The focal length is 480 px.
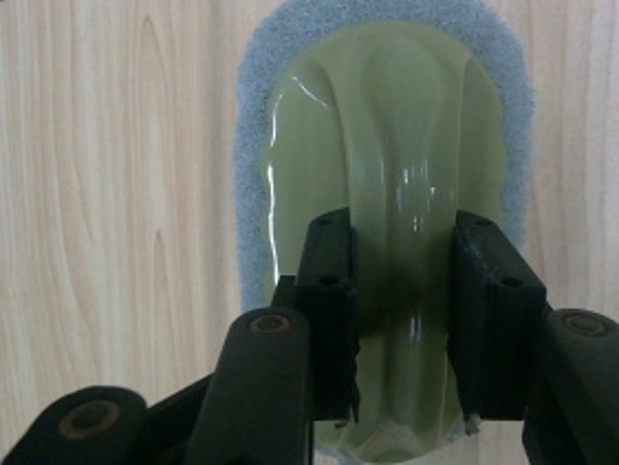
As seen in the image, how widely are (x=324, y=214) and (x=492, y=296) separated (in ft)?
0.145

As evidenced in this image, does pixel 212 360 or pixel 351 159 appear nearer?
pixel 351 159

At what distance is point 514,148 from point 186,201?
0.150 m

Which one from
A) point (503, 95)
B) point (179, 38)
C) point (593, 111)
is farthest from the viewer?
point (179, 38)

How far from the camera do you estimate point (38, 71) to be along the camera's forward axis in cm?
25.9

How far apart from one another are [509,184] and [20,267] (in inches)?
10.87

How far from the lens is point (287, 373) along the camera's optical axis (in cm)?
6.3

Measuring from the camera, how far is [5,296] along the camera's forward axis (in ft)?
0.992

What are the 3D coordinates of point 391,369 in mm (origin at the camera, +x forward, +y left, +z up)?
(99, -17, -29)

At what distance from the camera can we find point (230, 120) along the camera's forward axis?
8.18 inches

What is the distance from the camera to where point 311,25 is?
0.388 feet

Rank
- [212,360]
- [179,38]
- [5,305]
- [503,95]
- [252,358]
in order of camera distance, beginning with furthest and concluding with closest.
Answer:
[5,305] > [212,360] > [179,38] > [503,95] > [252,358]

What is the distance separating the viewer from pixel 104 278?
0.259 m

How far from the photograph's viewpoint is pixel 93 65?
0.788 feet

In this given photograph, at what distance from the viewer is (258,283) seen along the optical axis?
14.7cm

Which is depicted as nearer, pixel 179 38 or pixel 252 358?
pixel 252 358

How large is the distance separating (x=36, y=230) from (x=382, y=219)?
0.809 feet

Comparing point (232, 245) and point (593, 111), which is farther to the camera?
point (232, 245)

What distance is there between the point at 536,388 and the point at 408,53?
68 millimetres

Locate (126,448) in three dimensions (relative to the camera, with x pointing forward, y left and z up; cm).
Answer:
(5.5, 2.0, -2.4)

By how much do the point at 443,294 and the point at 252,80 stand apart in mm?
74

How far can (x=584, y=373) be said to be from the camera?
2.29 inches

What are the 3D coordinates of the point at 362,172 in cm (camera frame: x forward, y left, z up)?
(9.7, -1.1, 1.2)
